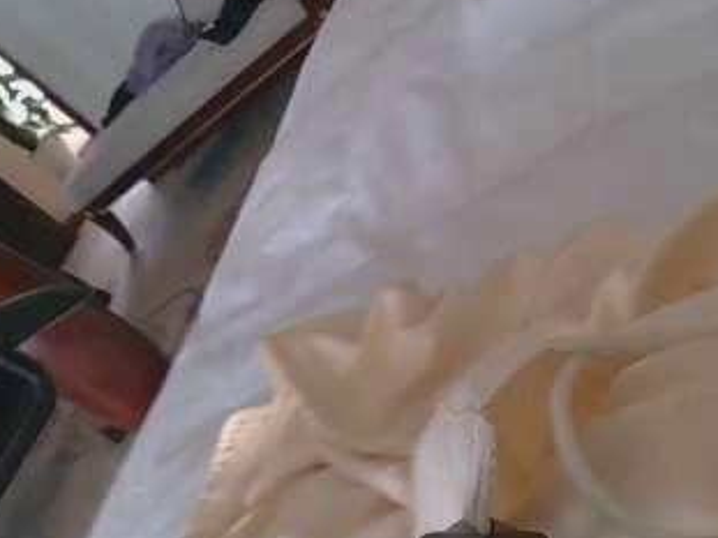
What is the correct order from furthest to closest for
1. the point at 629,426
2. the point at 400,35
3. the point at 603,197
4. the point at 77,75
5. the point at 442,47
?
1. the point at 77,75
2. the point at 400,35
3. the point at 442,47
4. the point at 603,197
5. the point at 629,426

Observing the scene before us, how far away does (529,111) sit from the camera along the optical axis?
0.549 metres

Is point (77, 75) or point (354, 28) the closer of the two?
point (354, 28)

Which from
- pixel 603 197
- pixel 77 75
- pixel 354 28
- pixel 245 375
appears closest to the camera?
pixel 603 197

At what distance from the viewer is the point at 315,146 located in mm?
776

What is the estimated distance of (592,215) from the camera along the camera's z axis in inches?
16.97

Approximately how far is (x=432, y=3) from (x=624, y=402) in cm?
64.3

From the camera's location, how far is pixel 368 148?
0.694 meters

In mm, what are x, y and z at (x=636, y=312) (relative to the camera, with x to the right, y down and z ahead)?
(83, 13, 266)

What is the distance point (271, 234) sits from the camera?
73.7 cm

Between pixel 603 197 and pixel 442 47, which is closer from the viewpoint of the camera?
pixel 603 197

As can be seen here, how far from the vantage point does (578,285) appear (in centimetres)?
34.9

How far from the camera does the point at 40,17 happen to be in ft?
14.199

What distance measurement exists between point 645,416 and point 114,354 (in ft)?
2.413

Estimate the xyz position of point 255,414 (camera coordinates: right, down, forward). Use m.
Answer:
(-0.055, 0.078, 0.483)

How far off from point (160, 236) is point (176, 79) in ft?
2.246

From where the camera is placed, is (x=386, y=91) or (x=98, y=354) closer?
(x=386, y=91)

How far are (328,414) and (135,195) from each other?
469.5 cm

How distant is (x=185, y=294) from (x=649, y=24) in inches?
107.68

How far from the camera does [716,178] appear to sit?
0.383 m

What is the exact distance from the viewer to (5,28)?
14.505 ft

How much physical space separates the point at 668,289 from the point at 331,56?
0.737m

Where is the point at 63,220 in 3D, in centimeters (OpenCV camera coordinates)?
(-170.3, -27.1, 542.0)
